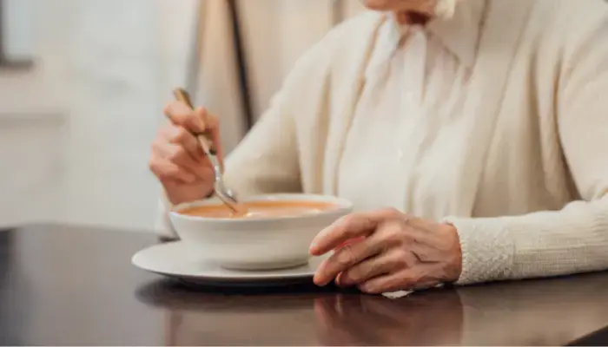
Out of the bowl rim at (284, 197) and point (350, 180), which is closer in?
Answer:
bowl rim at (284, 197)
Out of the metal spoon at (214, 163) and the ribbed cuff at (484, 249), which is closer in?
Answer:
ribbed cuff
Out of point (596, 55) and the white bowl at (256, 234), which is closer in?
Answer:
white bowl at (256, 234)
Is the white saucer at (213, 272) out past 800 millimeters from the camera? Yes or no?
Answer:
Yes.
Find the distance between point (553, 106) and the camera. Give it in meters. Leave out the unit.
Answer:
1.252
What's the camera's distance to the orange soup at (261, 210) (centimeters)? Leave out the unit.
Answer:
115.7
